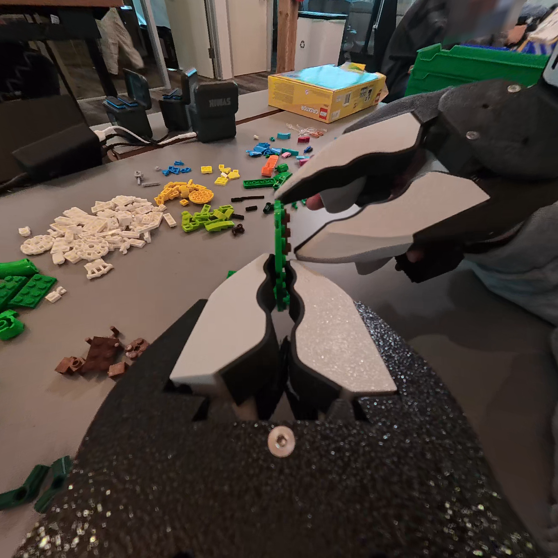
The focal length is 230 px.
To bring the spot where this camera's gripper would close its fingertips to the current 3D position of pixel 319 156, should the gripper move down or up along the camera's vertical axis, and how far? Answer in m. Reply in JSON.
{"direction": "up", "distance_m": 0.061}

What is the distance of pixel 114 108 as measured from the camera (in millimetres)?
392

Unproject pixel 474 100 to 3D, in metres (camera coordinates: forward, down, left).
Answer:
(0.128, -0.098, -0.107)

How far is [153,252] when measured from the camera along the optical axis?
0.25 metres

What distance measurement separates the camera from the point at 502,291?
0.23 meters

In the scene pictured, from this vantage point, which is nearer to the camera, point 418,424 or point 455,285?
point 418,424

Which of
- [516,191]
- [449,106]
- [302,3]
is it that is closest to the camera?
[516,191]

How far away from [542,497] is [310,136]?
558 mm

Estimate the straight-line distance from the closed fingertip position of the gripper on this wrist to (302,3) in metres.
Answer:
6.05

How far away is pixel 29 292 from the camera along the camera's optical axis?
0.667ft

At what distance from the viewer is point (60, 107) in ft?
1.26

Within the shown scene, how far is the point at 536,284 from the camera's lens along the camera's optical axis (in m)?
0.20

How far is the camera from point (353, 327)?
83 millimetres

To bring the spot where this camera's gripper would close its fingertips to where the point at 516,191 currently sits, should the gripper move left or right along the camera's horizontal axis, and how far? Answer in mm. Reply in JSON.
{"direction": "right", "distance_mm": 109}

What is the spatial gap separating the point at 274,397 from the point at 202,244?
0.18 m

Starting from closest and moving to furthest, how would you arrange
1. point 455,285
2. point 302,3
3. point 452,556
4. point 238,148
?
point 452,556, point 455,285, point 238,148, point 302,3

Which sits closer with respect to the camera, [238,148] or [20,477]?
[20,477]

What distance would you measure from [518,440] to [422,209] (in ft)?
0.56

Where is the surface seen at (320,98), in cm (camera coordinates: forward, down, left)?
(51.8, -40.0, -9.2)

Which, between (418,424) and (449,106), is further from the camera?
(449,106)

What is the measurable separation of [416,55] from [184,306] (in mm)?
2148

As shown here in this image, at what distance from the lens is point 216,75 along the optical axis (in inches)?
149.50

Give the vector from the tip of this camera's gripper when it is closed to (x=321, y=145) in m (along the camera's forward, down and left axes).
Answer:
(0.313, -0.250, -0.083)

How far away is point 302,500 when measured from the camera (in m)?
0.04

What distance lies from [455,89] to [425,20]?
2.08m

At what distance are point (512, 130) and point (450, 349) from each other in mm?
154

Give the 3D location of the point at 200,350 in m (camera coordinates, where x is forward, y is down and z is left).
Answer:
(0.073, 0.022, 0.025)
